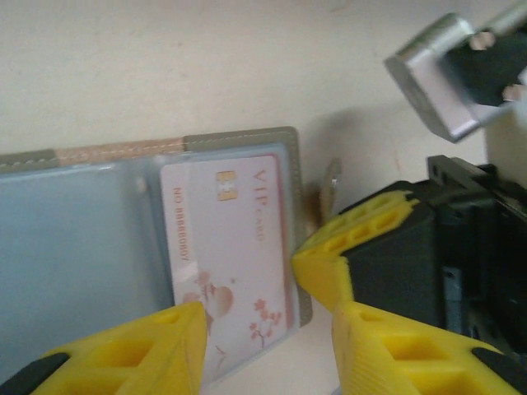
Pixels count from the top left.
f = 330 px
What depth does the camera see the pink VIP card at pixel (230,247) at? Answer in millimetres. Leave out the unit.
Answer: 134
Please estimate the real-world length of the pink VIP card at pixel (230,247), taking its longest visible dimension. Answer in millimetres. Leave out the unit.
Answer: 93
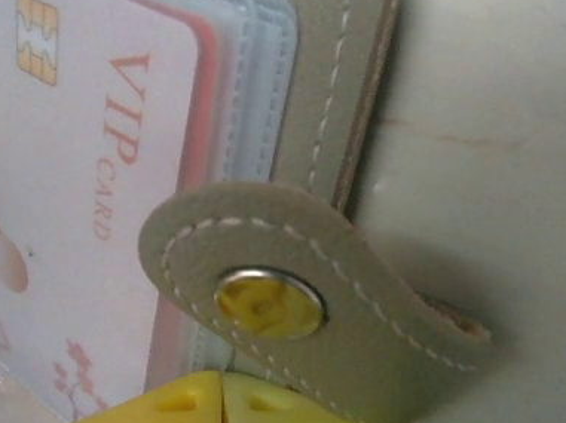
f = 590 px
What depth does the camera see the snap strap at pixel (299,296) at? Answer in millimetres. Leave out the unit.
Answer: 59
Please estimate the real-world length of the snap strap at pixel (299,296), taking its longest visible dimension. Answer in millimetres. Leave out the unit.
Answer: 37
